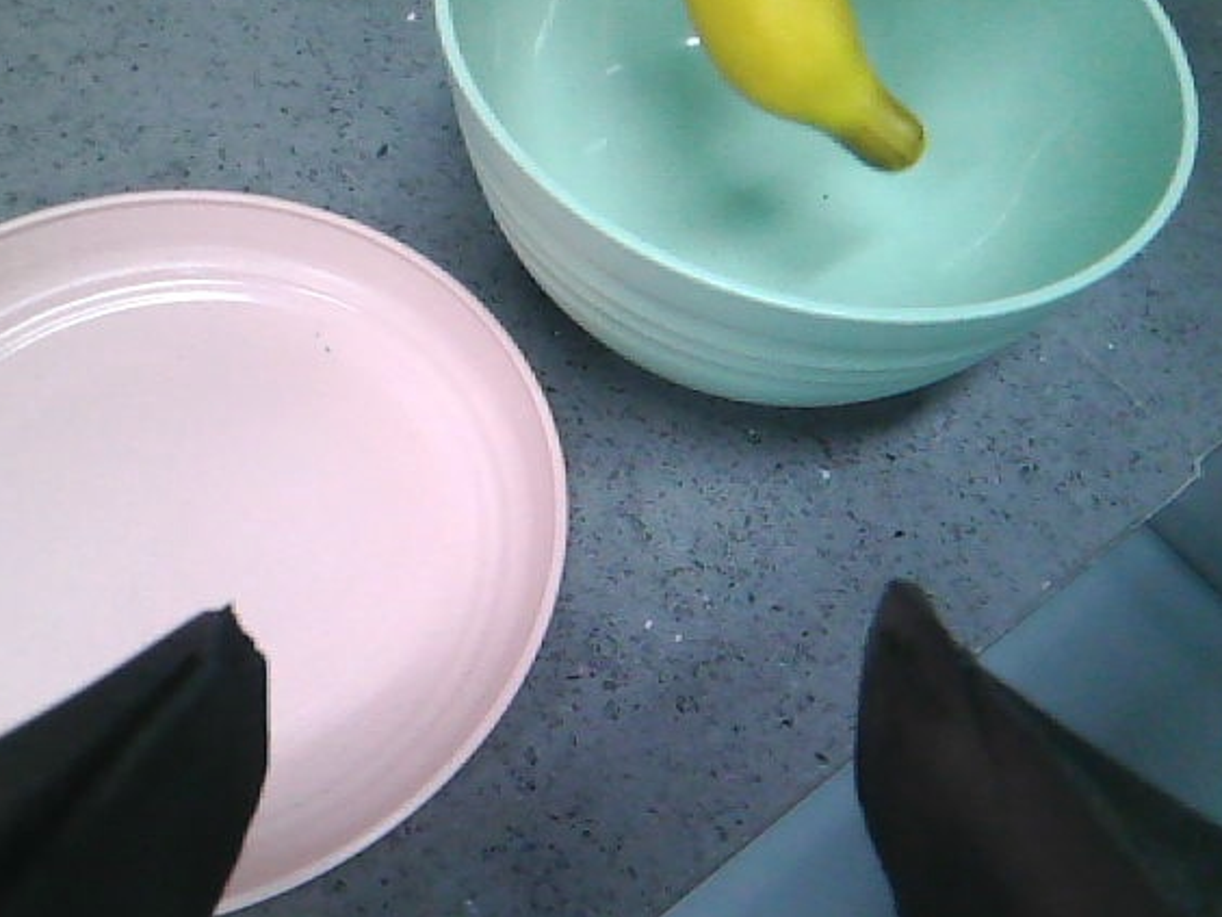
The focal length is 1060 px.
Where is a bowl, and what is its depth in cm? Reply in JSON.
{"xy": [765, 267], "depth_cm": 34.8}
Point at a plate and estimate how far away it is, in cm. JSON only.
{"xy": [183, 402], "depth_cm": 30.0}
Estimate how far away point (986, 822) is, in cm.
8.8
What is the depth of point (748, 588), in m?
0.297
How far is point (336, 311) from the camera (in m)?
0.319
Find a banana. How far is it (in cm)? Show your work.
Position in the image: (785, 40)
Edges: (751, 99), (861, 39)
Span in pixels = sqrt((861 - 751)^2 + (99 - 39)^2) = 125 px
Actual span ≈ 3.0 cm
Depth = focal length * actual span / span in pixels = 1060 * 3.0 / 125 = 25.4 cm
